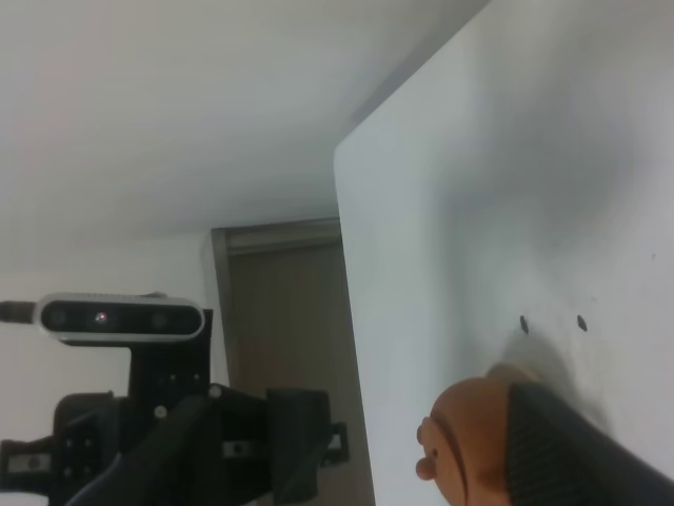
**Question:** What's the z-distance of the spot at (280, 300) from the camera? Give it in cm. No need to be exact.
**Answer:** 110cm

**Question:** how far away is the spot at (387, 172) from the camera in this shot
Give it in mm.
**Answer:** 642mm

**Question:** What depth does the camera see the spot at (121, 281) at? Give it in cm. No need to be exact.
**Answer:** 107cm

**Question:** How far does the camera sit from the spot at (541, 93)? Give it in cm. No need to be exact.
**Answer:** 38cm

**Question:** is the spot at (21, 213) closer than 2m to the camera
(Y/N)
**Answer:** Y

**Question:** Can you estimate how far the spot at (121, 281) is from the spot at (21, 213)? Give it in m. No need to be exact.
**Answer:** 0.31m

